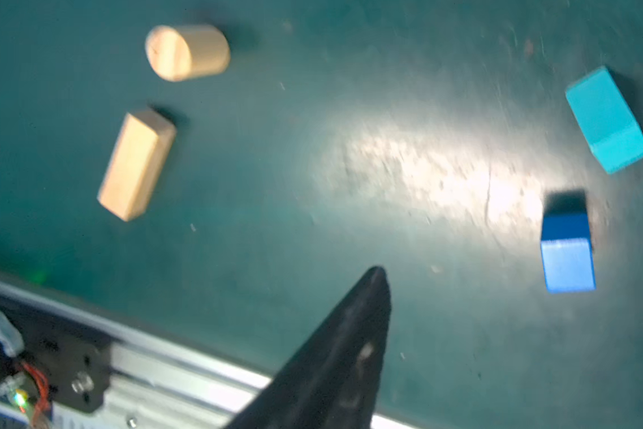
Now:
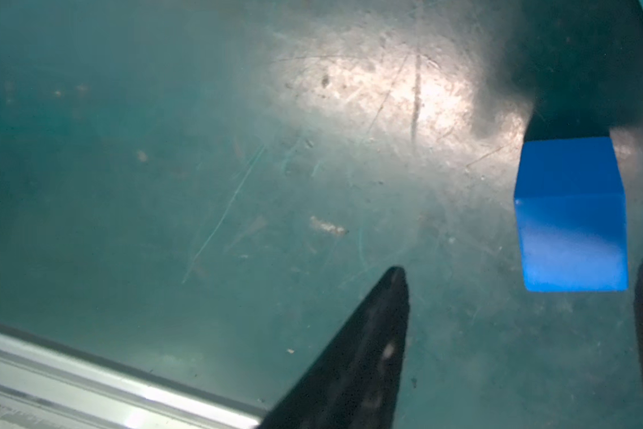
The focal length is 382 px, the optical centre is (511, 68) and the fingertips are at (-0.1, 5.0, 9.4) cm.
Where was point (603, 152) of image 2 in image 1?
[583, 220]
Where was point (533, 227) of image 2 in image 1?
[551, 257]
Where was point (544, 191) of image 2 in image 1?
[555, 240]
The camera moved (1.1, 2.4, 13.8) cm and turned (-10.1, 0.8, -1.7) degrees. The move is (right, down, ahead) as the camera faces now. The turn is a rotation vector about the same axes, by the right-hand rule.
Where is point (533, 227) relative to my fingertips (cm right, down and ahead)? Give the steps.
Match in image 1: (551, 257)
Lens distortion: small, but non-square pixels can throw off triangulation
Depth ≈ 10.5 cm
Right of the camera ≈ 0.6 cm
Down from the camera ≈ 4.1 cm
Offset = (right, down, depth) - fingertips = (0.6, 4.1, 10.5) - (-0.1, 5.0, 9.4) = (0.7, -0.9, 1.1) cm
Between the fingers? maybe
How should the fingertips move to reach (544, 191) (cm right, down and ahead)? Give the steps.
Match in image 1: (555, 240)
Lens distortion: small, but non-square pixels can throw off triangulation
Depth ≈ 10.4 cm
Right of the camera ≈ 0.9 cm
Down from the camera ≈ 3.1 cm
Offset = (right, down, depth) - fingertips = (0.9, 3.1, 10.4) - (-0.1, 5.0, 9.4) = (1.0, -1.9, 1.0) cm
Between the fingers? no
